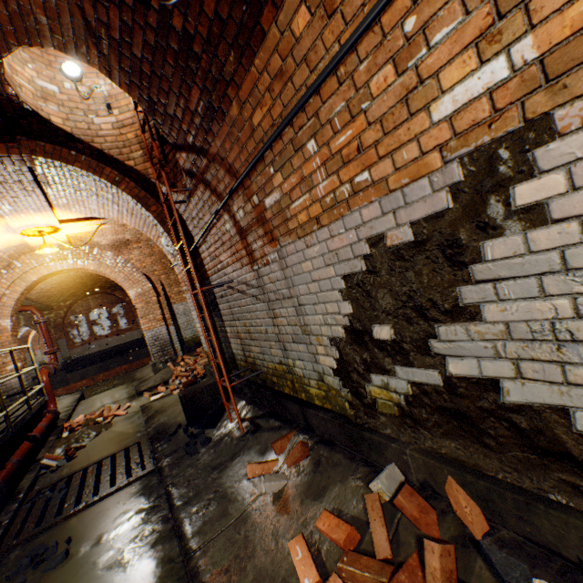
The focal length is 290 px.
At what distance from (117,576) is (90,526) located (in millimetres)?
1076

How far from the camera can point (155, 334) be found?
32.6ft

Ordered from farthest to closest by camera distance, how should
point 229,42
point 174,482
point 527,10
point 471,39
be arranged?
point 174,482
point 229,42
point 471,39
point 527,10

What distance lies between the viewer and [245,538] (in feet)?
7.43

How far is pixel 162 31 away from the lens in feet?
7.28

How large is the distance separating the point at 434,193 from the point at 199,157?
2.61 m

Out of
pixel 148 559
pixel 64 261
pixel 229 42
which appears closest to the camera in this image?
pixel 229 42

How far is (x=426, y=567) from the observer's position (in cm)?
144

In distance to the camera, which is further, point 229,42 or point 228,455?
point 228,455

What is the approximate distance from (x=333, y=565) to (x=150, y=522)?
7.17 ft

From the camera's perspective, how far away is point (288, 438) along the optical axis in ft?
9.70

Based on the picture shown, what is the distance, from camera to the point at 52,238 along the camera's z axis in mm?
7551

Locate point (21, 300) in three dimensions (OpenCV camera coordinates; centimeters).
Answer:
(-796, 26, 859)

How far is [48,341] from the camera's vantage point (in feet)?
29.7

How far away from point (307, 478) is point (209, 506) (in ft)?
3.44

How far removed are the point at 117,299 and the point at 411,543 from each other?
987 inches

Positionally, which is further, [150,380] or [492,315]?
[150,380]

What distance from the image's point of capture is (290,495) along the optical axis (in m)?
2.43

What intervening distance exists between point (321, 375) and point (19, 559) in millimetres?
3678

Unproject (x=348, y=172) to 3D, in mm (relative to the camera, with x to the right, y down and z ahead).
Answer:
(345, -721, 1769)

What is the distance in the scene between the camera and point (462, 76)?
116cm

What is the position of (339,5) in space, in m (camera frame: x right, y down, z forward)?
(0.23, -1.40, 1.43)

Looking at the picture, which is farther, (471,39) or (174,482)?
(174,482)
